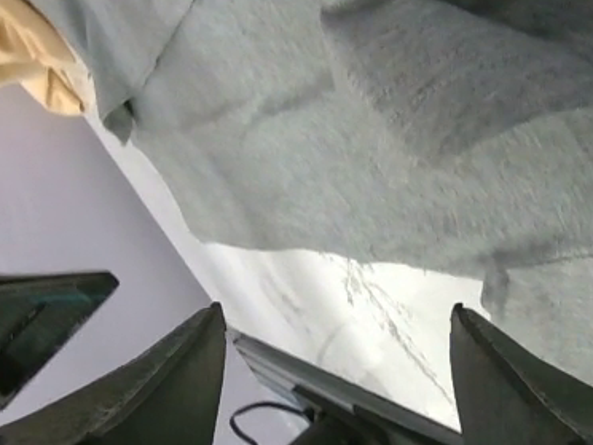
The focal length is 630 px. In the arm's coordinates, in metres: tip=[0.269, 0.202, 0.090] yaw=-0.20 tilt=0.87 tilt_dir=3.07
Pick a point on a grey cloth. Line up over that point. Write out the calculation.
Grey cloth: pixel (555, 75)
Going straight down, the gripper lands at: (546, 156)
Gap right in the picture ≈ 0.010 m
Gap up in the picture ≈ 0.053 m
Picture right, in the arm's axes = (cos(yaw), sin(yaw)) = (cos(-0.20), sin(-0.20)) = (0.980, -0.199)
Picture up, in the arm's axes = (-sin(yaw), cos(yaw)) = (0.199, 0.980)
Move = gap right × picture right + gap up × picture up = 0.010 × (0.980, -0.199) + 0.053 × (0.199, 0.980) = (0.020, 0.050) m
Goal = tip + move = (0.269, 0.202) + (0.020, 0.050) = (0.289, 0.252) m
Length of the move = √(0.020² + 0.050²) = 0.054 m
Lined up to begin with (within 0.02 m)? 0.054 ≥ 0.02, so no
